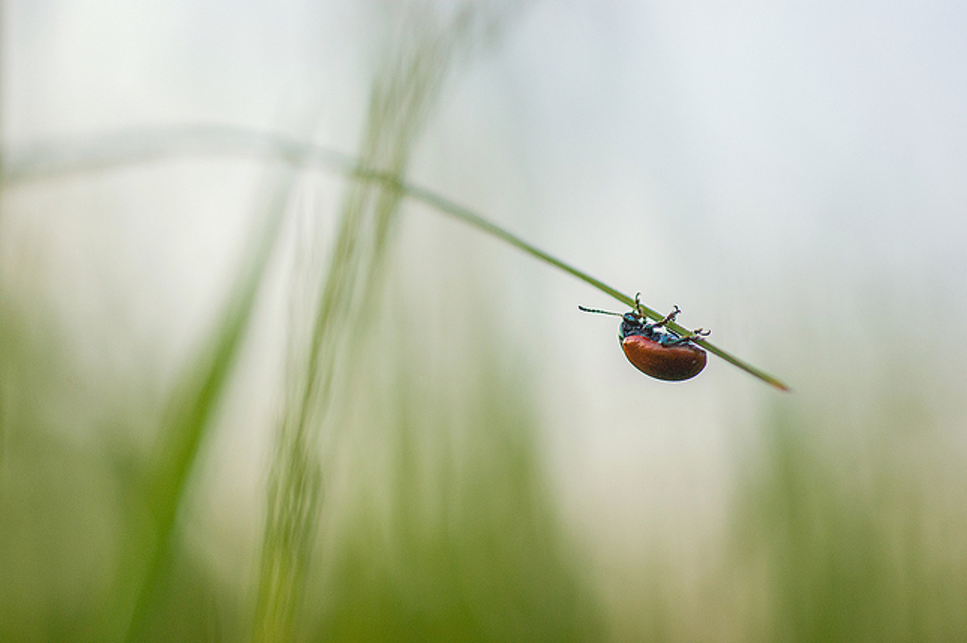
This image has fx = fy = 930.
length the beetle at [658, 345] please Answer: 0.5 in
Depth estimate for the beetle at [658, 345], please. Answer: 3.7 in
